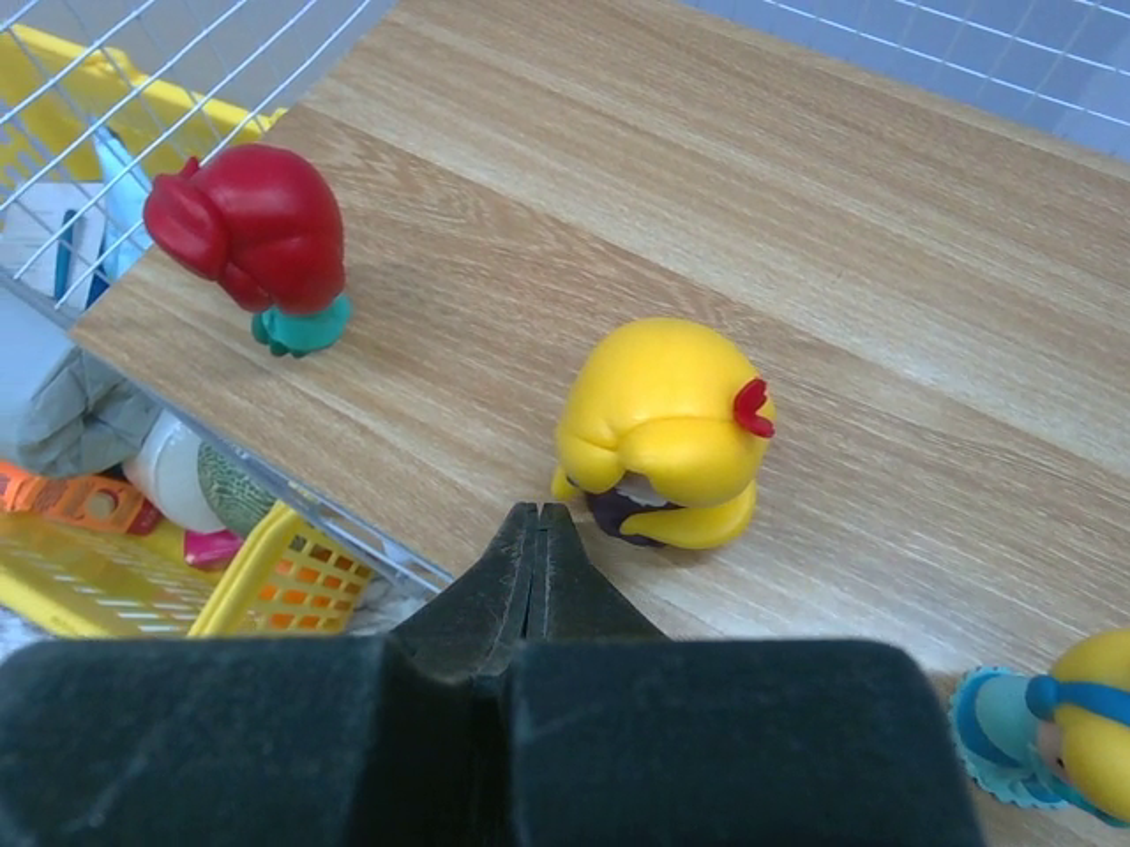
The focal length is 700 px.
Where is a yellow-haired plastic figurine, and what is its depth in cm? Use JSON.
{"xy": [664, 431], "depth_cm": 10.9}
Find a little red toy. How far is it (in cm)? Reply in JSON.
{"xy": [249, 219], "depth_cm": 13.3}
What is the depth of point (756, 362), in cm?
16.9
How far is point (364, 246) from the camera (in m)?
0.19
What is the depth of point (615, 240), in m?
0.18
